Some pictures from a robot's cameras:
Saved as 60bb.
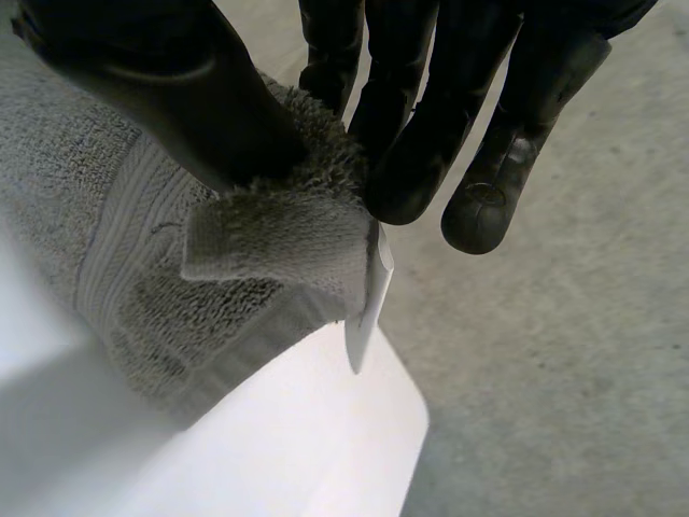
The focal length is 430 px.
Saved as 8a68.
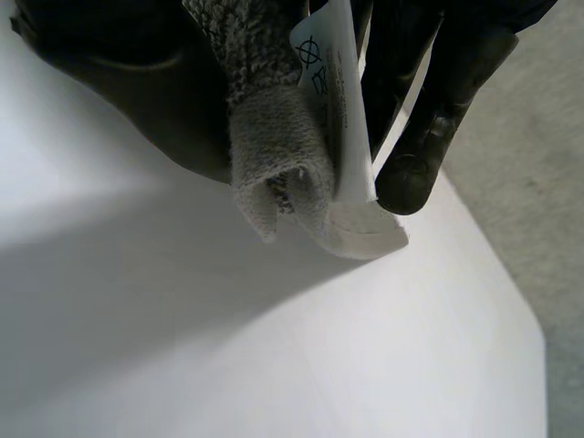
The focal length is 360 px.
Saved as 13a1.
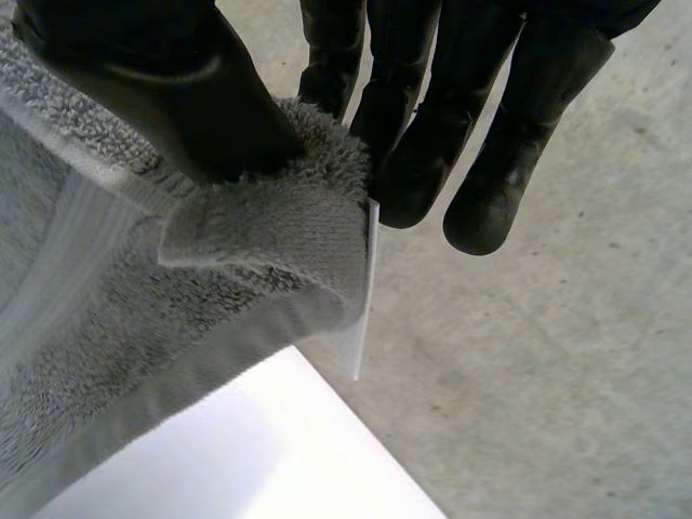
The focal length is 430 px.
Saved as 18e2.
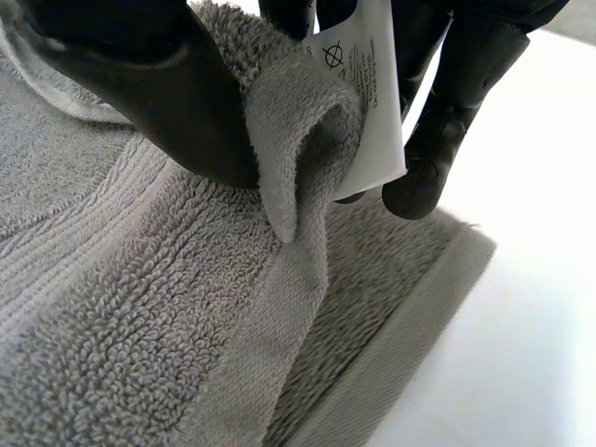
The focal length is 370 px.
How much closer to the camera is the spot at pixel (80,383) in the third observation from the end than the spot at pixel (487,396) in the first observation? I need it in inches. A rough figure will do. 23 in
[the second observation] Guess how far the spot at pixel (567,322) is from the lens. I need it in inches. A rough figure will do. 24 in
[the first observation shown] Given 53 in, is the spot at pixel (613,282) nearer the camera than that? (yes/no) yes
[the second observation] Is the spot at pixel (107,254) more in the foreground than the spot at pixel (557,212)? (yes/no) yes
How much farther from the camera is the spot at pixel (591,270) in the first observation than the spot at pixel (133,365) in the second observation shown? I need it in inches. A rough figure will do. 18 in
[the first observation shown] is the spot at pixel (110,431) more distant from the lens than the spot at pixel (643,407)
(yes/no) no
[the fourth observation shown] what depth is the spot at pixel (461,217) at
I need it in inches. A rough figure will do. 8 in
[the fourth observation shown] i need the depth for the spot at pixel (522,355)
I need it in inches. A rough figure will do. 6 in
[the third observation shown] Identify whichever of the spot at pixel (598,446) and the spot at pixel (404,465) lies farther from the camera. the spot at pixel (404,465)
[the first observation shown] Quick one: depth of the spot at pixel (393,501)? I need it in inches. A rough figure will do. 22 in
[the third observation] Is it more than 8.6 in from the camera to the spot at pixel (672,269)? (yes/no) yes
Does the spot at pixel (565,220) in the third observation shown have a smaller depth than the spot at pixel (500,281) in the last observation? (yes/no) no
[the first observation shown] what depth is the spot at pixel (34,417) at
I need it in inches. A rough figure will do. 11 in
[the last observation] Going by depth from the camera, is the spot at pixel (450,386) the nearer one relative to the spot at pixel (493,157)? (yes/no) yes
